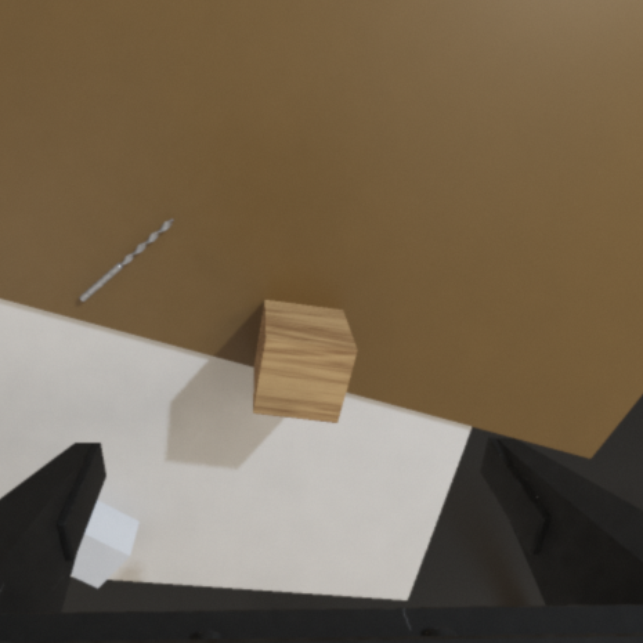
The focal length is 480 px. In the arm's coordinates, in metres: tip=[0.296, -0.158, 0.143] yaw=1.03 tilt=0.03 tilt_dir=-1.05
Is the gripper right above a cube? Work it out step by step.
Cube: at (302, 362)
Going straight down, the gripper lands at: (279, 295)
Gap right in the image ≈ 0.008 m
Gap up in the image ≈ -0.013 m
Image right, in the arm's axes = (cos(yaw), sin(yaw)) = (cos(1.03), sin(1.03)) = (0.515, 0.857)
Image up, in the arm's axes = (-sin(yaw), cos(yaw)) = (-0.857, 0.515)
Move = gap right × image right + gap up × image up = 0.008 × (0.515, 0.857) + (-0.013) × (-0.857, 0.515) = (0.015, 0.000) m
Target = tip + move = (0.296, -0.158) + (0.015, 0.000) = (0.311, -0.158) m
Distance to move = √(0.015² + 0.000²) = 0.015 m
Lined up (within 0.02 m)? 0.015 < 0.02, so yes
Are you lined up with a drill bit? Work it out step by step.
Drill bit: at (125, 262)
Going straight down, the gripper lands at: (279, 295)
Gap right in the image ≈ -0.067 m
Gap up in the image ≈ 0.017 m
Image right, in the arm's axes = (cos(yaw), sin(yaw)) = (cos(1.03), sin(1.03)) = (0.515, 0.857)
Image up, in the arm's axes = (-sin(yaw), cos(yaw)) = (-0.857, 0.515)
Move = gap right × image right + gap up × image up = -0.067 × (0.515, 0.857) + 0.017 × (-0.857, 0.515) = (-0.049, -0.049) m
Target = tip + move = (0.296, -0.158) + (-0.049, -0.049) = (0.247, -0.207) m
Distance to move = √((-0.049)² + (-0.049)²) = 0.069 m
Lined up (within 0.02 m)? 0.069 ≥ 0.02, so no
